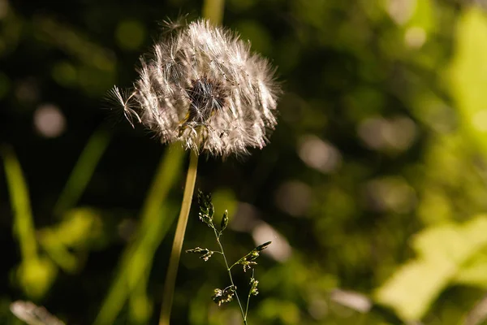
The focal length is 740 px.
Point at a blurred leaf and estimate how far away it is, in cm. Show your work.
Pixel: (83, 171)
Endpoints: (58, 214), (105, 129)
Size in the image = sqrt((105 - 58)^2 + (214 - 129)^2) = 97 px
True size ≈ 3.8 cm
Distance from the camera = focal length * true size / size in the image = 740 * 3.8 / 97 = 29.0 cm
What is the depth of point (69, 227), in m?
0.267
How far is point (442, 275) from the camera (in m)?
0.237
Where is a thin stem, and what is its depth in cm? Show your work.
Pixel: (249, 295)
Endpoints: (245, 318), (253, 269)
Size in the image = sqrt((253 - 245)^2 + (318 - 269)^2) = 50 px
True size ≈ 1.3 cm
Distance from the camera = focal length * true size / size in the image = 740 * 1.3 / 50 = 19.2 cm
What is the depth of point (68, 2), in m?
0.329
